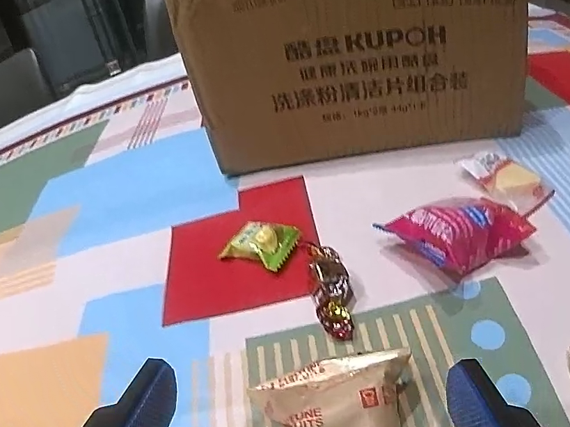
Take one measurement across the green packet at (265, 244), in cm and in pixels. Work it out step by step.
Physical size ≈ 3.7 cm
Opposite edges: (233, 236), (292, 251)
Apparent size = √((292 − 233)² + (251 − 236)²) = 61 px
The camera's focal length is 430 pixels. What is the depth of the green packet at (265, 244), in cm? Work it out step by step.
Distance = focal length × physical size ÷ apparent size = 430 × 3.7 ÷ 61 = 26.1 cm
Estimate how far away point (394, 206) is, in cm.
26.1
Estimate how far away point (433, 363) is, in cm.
18.3
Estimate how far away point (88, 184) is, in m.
0.369
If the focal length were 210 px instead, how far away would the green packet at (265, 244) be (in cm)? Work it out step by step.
Distance = focal length × physical size ÷ apparent size = 210 × 3.7 ÷ 61 = 12.7 cm
